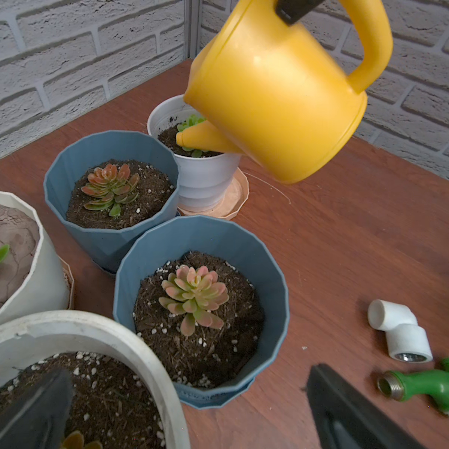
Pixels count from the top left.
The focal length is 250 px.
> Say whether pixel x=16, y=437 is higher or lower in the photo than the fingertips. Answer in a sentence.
Pixel x=16, y=437 is lower in the photo.
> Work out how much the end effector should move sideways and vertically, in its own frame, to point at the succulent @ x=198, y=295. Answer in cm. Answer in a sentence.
To line the gripper up with the succulent @ x=198, y=295 in its own frame, it should move 0.6 cm to the right and 6.1 cm down.
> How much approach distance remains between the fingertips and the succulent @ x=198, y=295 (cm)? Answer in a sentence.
Only counting the approach direction, the succulent @ x=198, y=295 is forward of the fingertip plane by 11.4 cm.
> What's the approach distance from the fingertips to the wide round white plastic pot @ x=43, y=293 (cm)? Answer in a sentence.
In the gripper's forward direction, the gap from the tips to the wide round white plastic pot @ x=43, y=293 measures 11.1 cm.
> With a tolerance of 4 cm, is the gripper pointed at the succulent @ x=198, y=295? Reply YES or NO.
NO
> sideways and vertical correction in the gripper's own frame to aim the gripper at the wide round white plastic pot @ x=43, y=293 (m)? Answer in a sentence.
Aligning the claw with the wide round white plastic pot @ x=43, y=293 in gripper coordinates takes 0.129 m to the left and 0.057 m down.
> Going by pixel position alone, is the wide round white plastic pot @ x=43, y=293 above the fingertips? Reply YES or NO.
YES.
